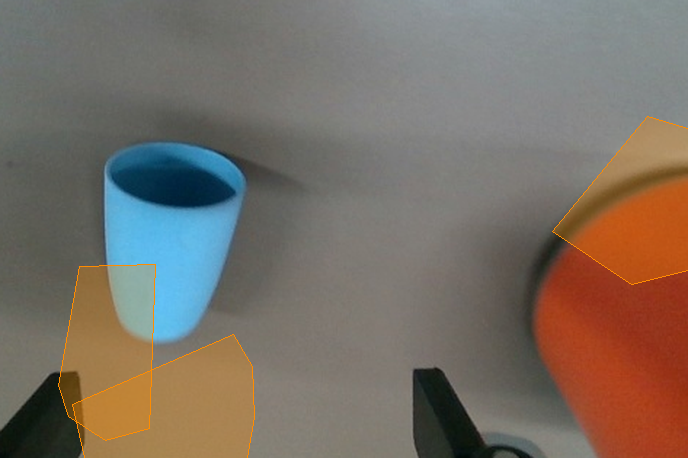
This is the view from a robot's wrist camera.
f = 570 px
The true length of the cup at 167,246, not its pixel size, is 12 cm.
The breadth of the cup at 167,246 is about 7 cm.
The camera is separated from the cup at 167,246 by 30 cm.
